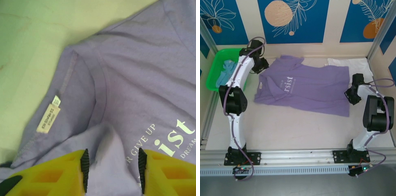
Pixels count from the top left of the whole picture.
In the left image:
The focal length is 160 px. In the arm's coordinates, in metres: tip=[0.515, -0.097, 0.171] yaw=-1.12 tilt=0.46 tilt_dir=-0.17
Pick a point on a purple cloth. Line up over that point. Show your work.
Purple cloth: at (163, 73)
Where the gripper would land: (85, 114)
Error right in the image ~ 0.127 m
Error up in the image ~ 0.060 m
Image right, in the arm's axes = (cos(yaw), sin(yaw)) = (cos(-1.12), sin(-1.12)) = (0.436, -0.900)
Image up, in the arm's axes = (-sin(yaw), cos(yaw)) = (0.900, 0.436)
Move = error right * image right + error up * image up = 0.127 * (0.436, -0.900) + 0.060 * (0.900, 0.436) = (0.109, -0.088) m
New position = tip + move = (0.515, -0.097) + (0.109, -0.088) = (0.624, -0.185) m
Distance to move = sqrt(0.109**2 + (-0.088)**2) = 0.140 m
Lined up already (within 0.02 m)? 0.140 >= 0.02, so no
